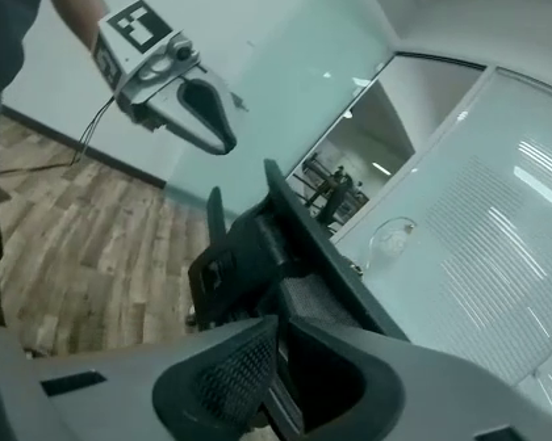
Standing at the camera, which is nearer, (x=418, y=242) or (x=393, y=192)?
(x=418, y=242)

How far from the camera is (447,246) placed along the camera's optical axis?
70.7 cm

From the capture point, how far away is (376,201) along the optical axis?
1082 millimetres

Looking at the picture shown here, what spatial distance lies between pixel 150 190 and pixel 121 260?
76.0 centimetres

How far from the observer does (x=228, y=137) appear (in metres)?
0.221

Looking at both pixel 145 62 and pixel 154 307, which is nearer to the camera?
pixel 145 62

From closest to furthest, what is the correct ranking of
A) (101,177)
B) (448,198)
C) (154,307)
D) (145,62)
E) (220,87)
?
(145,62) → (220,87) → (448,198) → (154,307) → (101,177)

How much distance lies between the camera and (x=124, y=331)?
71.9cm

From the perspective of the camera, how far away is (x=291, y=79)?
1.318m

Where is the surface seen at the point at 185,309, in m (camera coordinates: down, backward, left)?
(0.520, -1.056, 0.527)

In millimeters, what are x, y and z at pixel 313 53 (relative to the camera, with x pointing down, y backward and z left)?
(-1265, -1215, -277)

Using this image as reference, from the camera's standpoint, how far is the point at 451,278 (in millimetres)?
651

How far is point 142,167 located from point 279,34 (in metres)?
1.455

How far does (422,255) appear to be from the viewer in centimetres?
78.6

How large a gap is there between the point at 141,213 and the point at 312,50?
5.755 ft

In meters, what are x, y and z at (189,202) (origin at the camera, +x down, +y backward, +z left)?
(-0.162, -1.744, 0.792)

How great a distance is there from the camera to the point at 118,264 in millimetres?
933

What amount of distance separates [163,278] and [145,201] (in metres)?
0.681

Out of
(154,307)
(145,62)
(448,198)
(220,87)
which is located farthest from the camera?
(154,307)

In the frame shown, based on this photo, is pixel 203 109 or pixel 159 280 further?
pixel 159 280

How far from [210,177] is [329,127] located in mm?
1147

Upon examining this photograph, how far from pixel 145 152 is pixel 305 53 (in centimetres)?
144.9

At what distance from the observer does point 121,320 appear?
74.4cm
